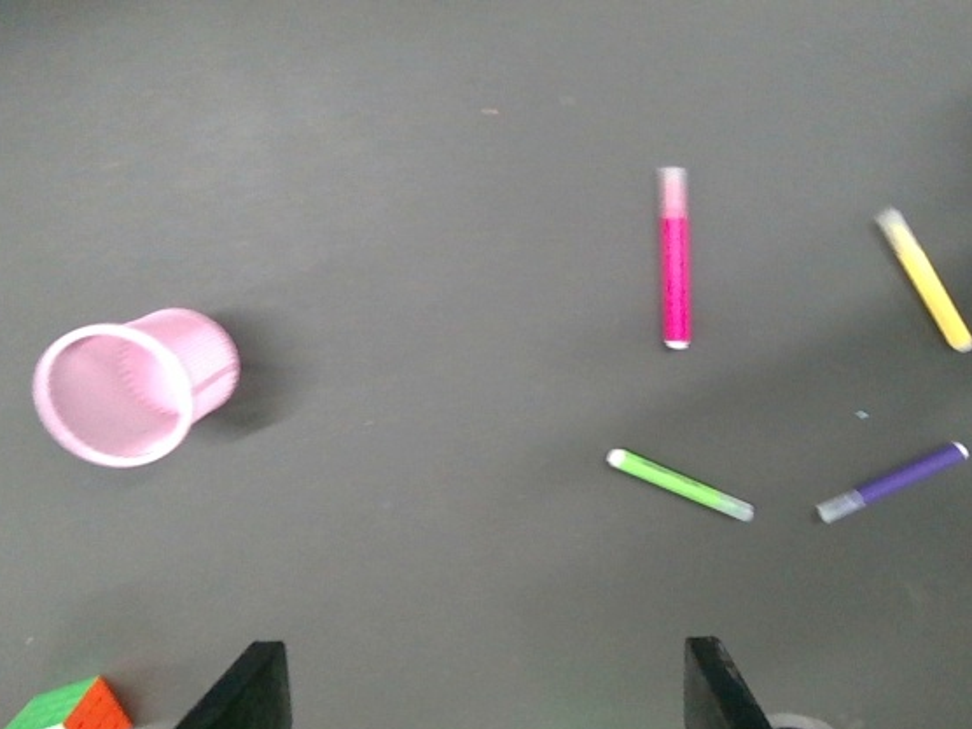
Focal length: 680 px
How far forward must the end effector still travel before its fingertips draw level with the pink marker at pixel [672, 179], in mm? In the pointing direction, the distance still to close between the jaws and the pink marker at pixel [672, 179] is 348 millimetres.
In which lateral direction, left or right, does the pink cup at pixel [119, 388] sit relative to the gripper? To bring the tool in line with the pink cup at pixel [119, 388], nudge it left.
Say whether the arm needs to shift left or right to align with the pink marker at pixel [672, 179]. In this image, the pink marker at pixel [672, 179] sits on the gripper's right.
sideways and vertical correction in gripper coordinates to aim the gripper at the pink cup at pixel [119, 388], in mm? The in-plane displacement from the gripper axis to the pink cup at pixel [119, 388] amounts to 291 millimetres left and 61 millimetres up.
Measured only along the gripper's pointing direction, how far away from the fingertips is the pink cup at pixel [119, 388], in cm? Along the tool axis, the pink cup at pixel [119, 388] sits beyond the tool tip by 33.2 centimetres.
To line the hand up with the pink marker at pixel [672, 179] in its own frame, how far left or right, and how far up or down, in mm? To center the pink marker at pixel [672, 179] on the tool axis, the gripper moves 112 millimetres right and 213 millimetres up.
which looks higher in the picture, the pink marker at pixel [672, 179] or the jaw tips The pink marker at pixel [672, 179] is higher in the picture.
